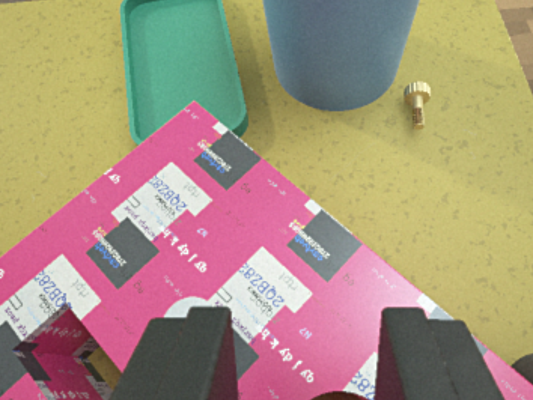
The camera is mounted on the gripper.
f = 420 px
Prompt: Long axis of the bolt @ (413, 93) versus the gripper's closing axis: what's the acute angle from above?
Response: 86 deg

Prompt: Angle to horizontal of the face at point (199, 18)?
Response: 0 deg

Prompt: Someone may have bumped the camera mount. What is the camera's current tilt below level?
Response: 66 deg

